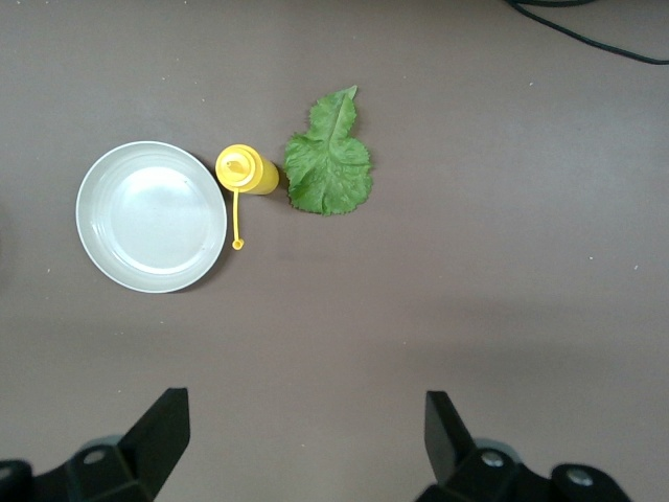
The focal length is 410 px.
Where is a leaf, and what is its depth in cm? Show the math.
Position in the image: (326, 164)
Edge pixels: (317, 101), (335, 214)
Size in pixels = sqrt((335 - 317)^2 + (214 - 101)^2) = 114 px
Real size ≈ 14.8 cm
Distance from the camera = focal length * real size / size in pixels = 410 * 14.8 / 114 = 53.2 cm
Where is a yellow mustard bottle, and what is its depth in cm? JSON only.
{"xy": [245, 172], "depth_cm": 39.5}
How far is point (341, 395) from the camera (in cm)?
58.3
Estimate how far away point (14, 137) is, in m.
0.540
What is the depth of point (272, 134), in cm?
54.0
